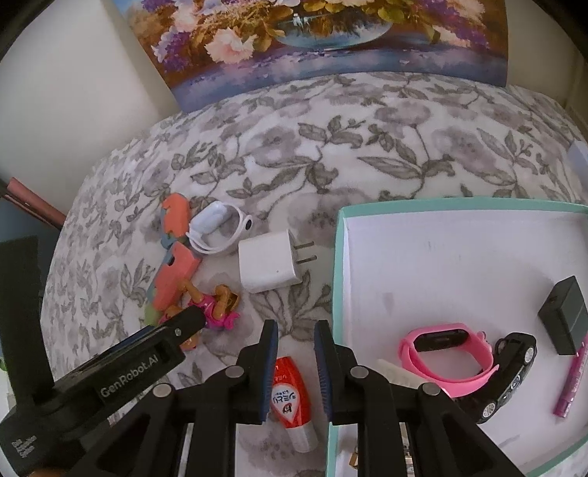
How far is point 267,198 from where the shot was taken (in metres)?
0.23

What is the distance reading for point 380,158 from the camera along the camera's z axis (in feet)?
0.69

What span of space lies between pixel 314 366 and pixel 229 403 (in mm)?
110

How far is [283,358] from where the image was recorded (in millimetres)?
153

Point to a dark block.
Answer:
[568, 317]

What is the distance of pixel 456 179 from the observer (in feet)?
0.58

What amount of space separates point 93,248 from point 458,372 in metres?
0.54

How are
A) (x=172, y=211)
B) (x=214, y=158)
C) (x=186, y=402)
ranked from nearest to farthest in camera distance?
1. (x=186, y=402)
2. (x=172, y=211)
3. (x=214, y=158)

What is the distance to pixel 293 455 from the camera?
124 millimetres

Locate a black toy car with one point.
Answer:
(509, 375)

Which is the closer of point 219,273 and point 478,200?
point 478,200

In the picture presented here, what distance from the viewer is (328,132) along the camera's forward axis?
0.25 metres

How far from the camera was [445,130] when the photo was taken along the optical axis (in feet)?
0.67

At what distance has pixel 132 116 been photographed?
17.97 inches

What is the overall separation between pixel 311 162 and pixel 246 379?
8.15 inches

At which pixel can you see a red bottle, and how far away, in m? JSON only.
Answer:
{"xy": [293, 394], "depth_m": 0.134}

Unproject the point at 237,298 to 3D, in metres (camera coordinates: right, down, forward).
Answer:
(-0.047, 0.049, 0.189)

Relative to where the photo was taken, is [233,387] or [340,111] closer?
[233,387]

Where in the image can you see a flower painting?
(308,38)

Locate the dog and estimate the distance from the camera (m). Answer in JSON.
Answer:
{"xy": [215, 305], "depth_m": 0.174}

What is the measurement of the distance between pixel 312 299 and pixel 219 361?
96 millimetres

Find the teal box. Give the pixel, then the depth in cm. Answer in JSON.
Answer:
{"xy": [339, 262], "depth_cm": 15.3}

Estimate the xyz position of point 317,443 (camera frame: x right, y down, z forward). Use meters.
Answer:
(0.017, 0.147, 0.124)
